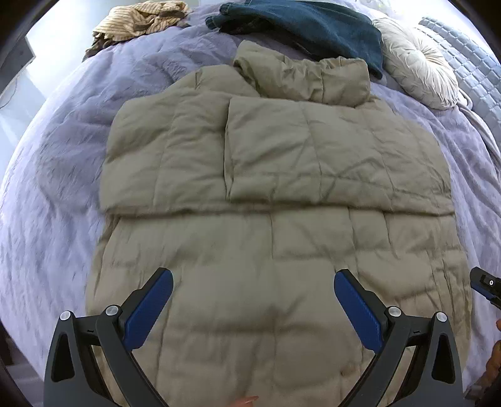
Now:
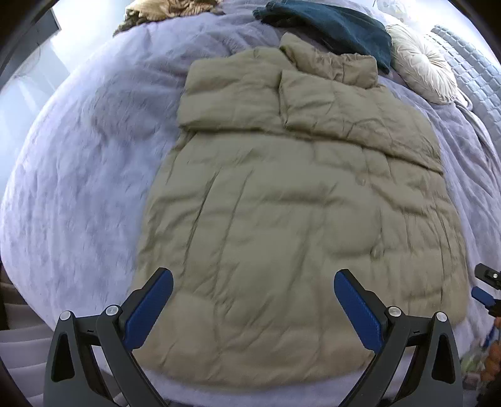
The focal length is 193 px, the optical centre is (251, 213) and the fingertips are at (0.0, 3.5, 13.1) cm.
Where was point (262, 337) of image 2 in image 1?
out of view
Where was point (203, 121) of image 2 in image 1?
[120, 206]
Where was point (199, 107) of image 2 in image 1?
[116, 185]
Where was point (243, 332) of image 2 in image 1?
out of view
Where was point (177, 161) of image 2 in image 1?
[104, 258]
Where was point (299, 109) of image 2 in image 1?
[250, 165]
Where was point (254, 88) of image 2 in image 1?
[186, 139]
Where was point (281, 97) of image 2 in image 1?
[226, 147]
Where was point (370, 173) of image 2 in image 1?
[358, 250]
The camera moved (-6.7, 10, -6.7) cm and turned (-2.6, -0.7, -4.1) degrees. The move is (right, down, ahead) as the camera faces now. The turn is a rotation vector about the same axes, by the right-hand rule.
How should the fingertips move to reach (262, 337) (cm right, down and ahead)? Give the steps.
Match in image 1: out of view, so can't triangulate
Estimated depth ≈ 15.5 cm
Right of the camera ≈ 1.0 cm
Down from the camera ≈ 11.7 cm
From the fingertips = (right, down, depth) - fingertips = (1.0, 11.7, 15.5) - (0.0, 3.5, 13.1) = (1.0, 8.2, 2.4) cm
Would the fingertips close on that exact spot? no
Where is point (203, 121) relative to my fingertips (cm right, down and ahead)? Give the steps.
Match in image 1: (120, 206)
Lens distortion: too large to triangulate
Estimated depth ≈ 23.7 cm
Right of the camera ≈ -6.6 cm
Down from the camera ≈ -12.6 cm
From the fingertips = (right, down, depth) - fingertips = (-6.6, -12.6, 23.7) - (0.0, 3.5, 13.1) = (-6.6, -16.1, 10.6) cm
Would the fingertips close on that exact spot? no
